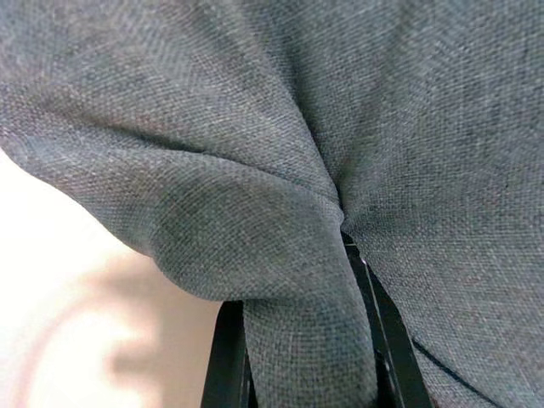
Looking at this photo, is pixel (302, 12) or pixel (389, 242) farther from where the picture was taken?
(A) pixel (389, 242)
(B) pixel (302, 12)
(A) pixel (389, 242)

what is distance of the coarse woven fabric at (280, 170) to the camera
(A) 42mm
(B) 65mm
(B) 65mm

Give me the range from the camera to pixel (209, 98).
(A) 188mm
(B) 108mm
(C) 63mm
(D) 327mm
(C) 63mm

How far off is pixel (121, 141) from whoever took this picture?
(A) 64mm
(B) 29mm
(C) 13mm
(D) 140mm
(A) 64mm

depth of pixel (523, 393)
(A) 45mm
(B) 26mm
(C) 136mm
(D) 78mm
(D) 78mm

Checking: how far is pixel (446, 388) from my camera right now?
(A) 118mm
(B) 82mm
(B) 82mm

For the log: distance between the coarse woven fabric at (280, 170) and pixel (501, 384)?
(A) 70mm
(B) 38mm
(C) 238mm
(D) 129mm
(A) 70mm

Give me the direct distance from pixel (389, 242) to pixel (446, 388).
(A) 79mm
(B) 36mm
(B) 36mm

